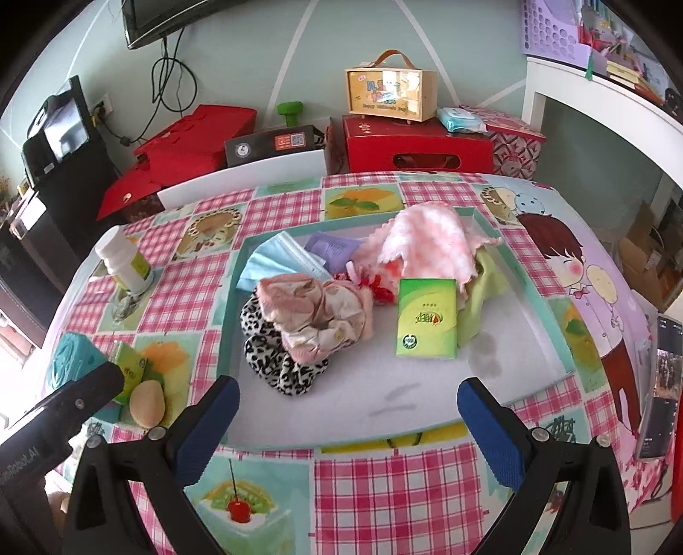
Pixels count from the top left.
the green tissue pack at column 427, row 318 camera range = 19.6 cm
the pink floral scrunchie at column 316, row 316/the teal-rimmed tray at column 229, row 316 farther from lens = The teal-rimmed tray
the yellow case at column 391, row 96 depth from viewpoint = 46.7 cm
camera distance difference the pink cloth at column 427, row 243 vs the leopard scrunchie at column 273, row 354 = 3.5 cm
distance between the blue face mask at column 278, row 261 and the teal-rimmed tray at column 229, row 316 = 7.3 cm
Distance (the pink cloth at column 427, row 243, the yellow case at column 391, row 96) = 48.1 cm
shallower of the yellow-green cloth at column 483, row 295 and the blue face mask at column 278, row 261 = The yellow-green cloth
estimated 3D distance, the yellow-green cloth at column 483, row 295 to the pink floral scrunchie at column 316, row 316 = 13.8 cm
